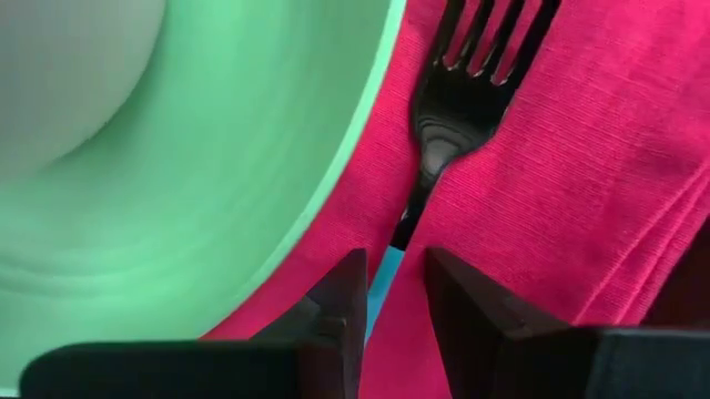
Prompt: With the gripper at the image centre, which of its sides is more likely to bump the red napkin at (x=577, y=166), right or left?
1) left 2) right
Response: 2

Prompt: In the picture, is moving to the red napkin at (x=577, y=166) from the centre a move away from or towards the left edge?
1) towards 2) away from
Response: 2

